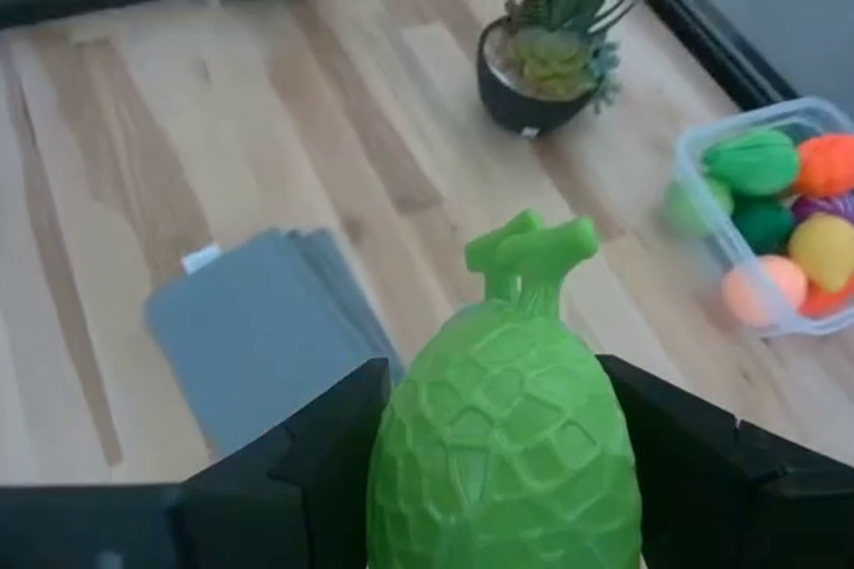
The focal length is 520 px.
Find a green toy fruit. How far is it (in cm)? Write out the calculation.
Location: (751, 163)
Edges: (742, 136), (764, 194)
Span in pixels = √((764 − 742)² + (194 − 136)²) = 62 px
Physical span ≈ 4.6 cm
Depth = focal length × physical span / span in pixels = 520 × 4.6 / 62 = 38.6 cm
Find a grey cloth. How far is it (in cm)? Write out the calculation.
Location: (263, 323)
Edges: (181, 382), (360, 290)
Span in pixels = √((360 − 181)² + (382 − 290)²) = 201 px
Physical span ≈ 12.6 cm
Depth = focal length × physical span / span in pixels = 520 × 12.6 / 201 = 32.6 cm
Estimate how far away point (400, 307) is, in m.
0.363
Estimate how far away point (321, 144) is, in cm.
41.3
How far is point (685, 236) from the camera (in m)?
0.410
